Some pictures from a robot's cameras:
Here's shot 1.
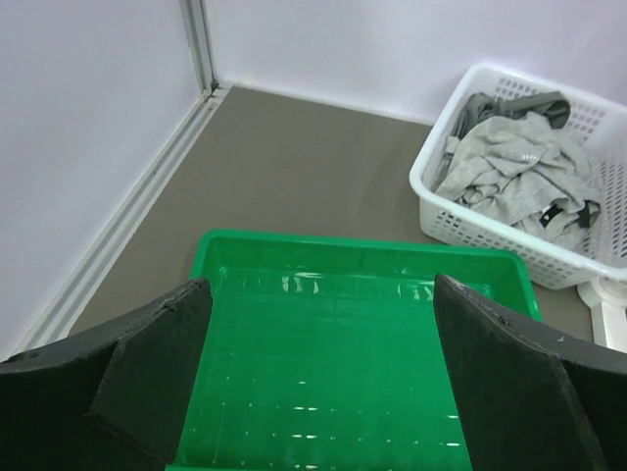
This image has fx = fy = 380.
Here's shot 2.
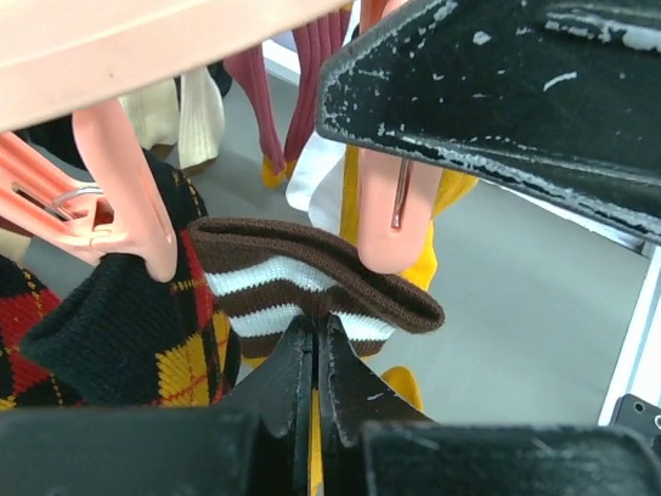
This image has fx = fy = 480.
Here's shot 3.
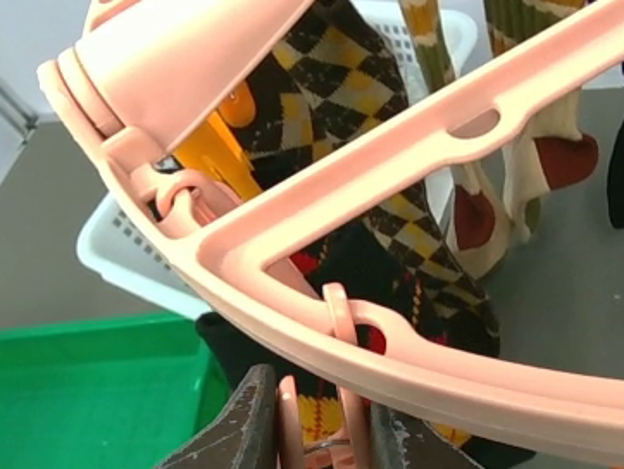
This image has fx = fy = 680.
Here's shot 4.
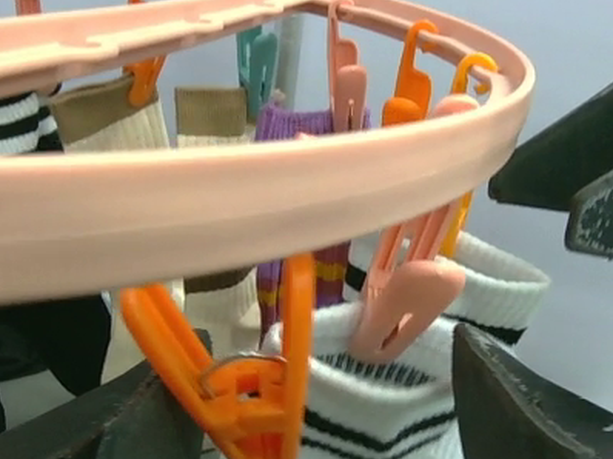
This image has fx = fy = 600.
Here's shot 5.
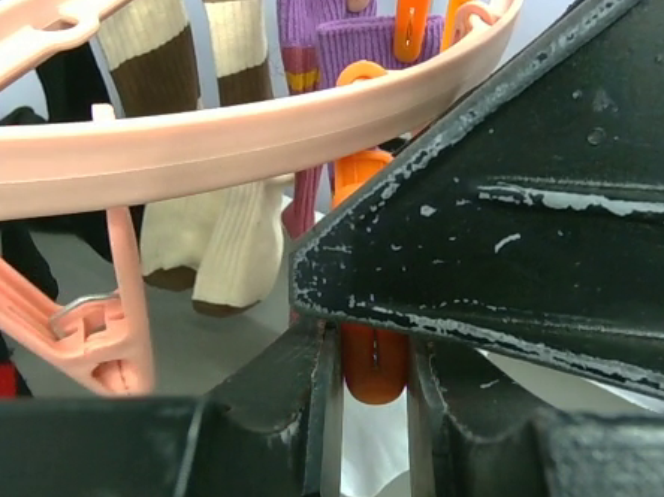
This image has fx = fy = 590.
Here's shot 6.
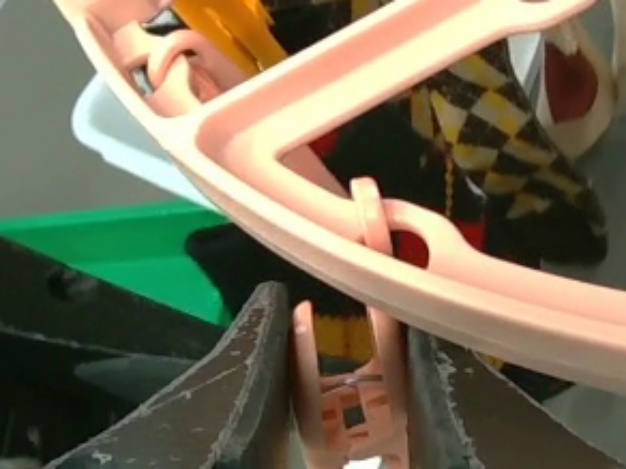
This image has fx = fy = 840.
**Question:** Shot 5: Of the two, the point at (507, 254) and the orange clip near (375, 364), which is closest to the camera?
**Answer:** The point at (507, 254).

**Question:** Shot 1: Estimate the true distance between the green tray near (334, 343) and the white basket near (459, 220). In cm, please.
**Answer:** 20.2 centimeters.

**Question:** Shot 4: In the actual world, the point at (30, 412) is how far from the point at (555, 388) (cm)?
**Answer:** 51.1 centimeters.

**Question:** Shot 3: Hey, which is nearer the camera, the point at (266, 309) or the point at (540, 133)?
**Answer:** The point at (266, 309).

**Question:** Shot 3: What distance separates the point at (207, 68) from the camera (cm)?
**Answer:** 16.1 centimeters.

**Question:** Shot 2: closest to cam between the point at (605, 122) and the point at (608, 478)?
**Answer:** The point at (608, 478).

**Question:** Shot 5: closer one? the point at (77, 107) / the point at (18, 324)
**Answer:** The point at (18, 324).

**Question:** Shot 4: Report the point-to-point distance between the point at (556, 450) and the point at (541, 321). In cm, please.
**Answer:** 55.0 centimeters.

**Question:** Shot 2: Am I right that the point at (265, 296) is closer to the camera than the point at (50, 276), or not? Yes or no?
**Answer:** Yes.

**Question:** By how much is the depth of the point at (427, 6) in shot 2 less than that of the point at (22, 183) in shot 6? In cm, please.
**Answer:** 72.8 centimeters.

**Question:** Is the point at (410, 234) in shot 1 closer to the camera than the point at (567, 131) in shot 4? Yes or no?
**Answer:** No.

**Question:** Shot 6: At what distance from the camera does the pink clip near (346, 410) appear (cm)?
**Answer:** 13.5 centimeters.

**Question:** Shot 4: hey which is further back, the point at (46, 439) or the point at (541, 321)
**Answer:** The point at (541, 321).

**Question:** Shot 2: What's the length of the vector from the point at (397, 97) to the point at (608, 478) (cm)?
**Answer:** 5.4 centimeters.

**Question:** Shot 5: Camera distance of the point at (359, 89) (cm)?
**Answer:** 11.7 centimeters.

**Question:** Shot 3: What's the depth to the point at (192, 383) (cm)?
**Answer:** 61.3 centimeters.

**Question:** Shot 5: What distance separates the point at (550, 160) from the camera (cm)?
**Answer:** 7.8 centimeters.

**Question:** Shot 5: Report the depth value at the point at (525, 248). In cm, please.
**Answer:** 8.1 centimeters.

